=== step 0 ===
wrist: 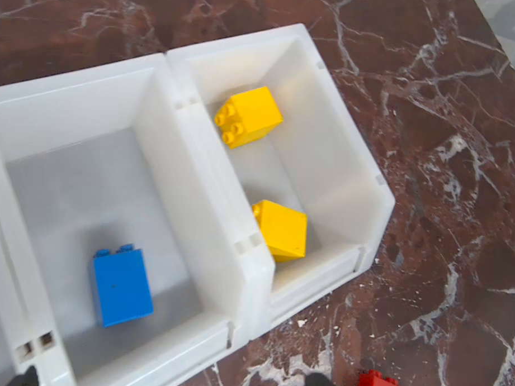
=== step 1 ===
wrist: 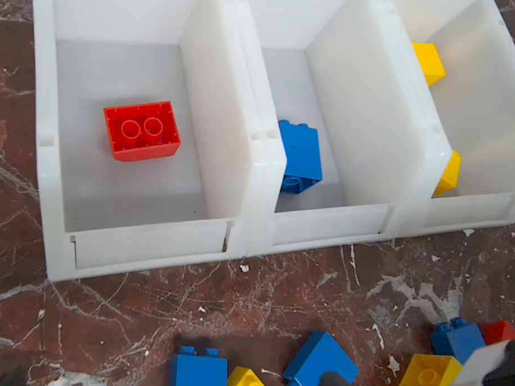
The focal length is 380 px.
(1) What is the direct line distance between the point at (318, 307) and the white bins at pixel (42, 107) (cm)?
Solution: 22.5cm.
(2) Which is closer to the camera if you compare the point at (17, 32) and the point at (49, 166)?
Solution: The point at (49, 166).
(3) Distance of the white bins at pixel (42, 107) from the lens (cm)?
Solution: 16.4cm.
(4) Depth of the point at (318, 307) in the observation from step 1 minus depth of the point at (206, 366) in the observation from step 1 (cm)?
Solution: 6.5cm.
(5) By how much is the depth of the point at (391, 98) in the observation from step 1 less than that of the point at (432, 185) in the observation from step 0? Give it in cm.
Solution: 15.6cm.
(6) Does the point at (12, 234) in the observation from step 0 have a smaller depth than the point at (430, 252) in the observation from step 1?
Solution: Yes.
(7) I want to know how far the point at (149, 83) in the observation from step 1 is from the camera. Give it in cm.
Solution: 27.8cm.
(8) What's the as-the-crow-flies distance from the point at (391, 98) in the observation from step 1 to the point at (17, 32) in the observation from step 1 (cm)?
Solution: 27.2cm.
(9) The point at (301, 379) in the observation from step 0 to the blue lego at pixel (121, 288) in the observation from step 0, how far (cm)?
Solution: 16.0cm.
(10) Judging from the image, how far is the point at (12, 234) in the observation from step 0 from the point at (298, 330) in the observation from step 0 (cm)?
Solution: 22.8cm.
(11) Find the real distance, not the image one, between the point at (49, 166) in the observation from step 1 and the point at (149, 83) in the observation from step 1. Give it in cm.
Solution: 13.8cm.
